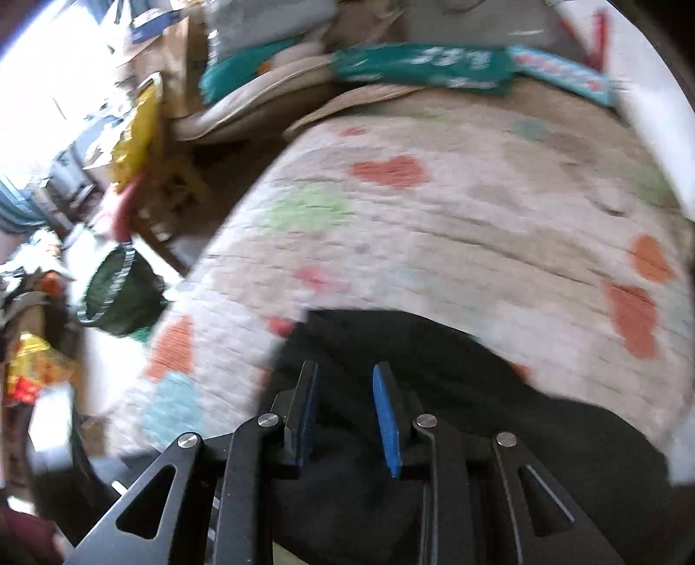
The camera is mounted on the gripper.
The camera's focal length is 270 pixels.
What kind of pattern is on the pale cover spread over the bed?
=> Scattered colorful blotches
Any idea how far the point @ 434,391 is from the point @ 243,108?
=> 22 inches
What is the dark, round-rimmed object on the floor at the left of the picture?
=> A bucket or basket
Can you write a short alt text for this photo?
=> A gripper reaches toward a black cloth lying on a bed in a cluttered room.
